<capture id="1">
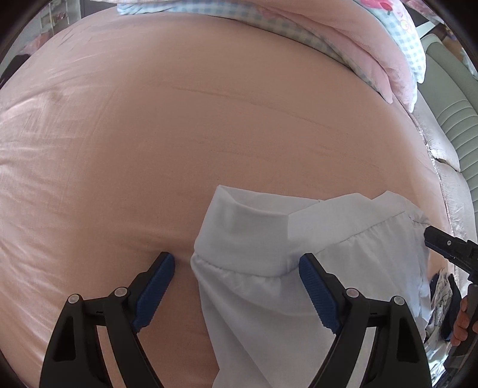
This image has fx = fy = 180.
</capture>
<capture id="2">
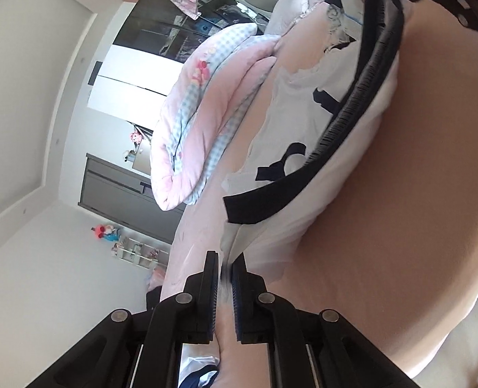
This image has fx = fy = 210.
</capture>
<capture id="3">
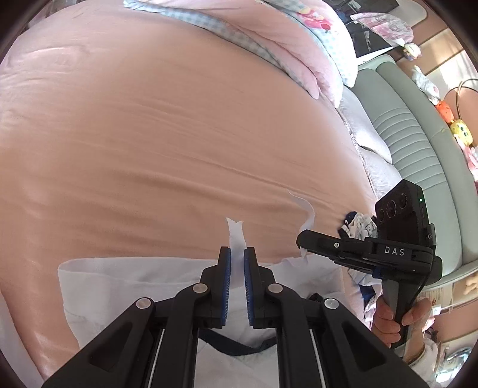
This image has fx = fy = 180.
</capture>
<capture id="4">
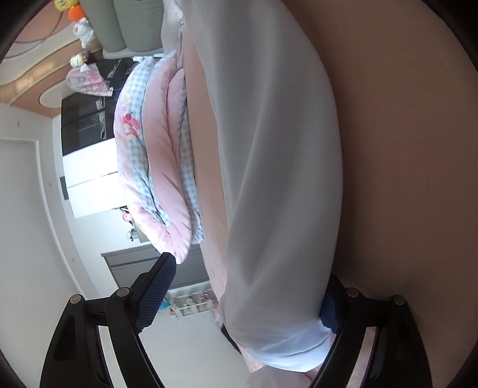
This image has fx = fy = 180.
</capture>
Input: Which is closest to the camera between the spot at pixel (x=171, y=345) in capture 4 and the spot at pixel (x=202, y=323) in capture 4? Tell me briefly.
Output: Looks like the spot at pixel (x=171, y=345) in capture 4.
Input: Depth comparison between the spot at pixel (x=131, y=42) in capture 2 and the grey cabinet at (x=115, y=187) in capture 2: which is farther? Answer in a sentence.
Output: I think the grey cabinet at (x=115, y=187) in capture 2.
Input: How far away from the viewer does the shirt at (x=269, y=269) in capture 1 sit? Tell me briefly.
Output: Depth: 12.2 cm.
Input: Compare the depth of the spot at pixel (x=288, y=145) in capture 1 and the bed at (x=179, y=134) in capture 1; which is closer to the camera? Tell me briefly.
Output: Going with the bed at (x=179, y=134) in capture 1.
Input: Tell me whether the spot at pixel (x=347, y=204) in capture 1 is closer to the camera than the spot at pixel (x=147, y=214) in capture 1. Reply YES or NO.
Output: NO
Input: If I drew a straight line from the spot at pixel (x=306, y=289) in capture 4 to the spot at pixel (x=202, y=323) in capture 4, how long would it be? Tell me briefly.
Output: Around 259.6 cm, point to point.
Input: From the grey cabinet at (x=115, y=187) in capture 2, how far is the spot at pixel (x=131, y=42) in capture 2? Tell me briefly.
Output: Roughly 199.1 cm.
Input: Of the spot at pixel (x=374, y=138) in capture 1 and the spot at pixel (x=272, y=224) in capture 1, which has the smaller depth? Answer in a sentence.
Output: Pretty sure it's the spot at pixel (x=272, y=224) in capture 1.
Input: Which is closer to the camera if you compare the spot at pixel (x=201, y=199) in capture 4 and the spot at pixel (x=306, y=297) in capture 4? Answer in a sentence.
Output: The spot at pixel (x=306, y=297) in capture 4 is in front.
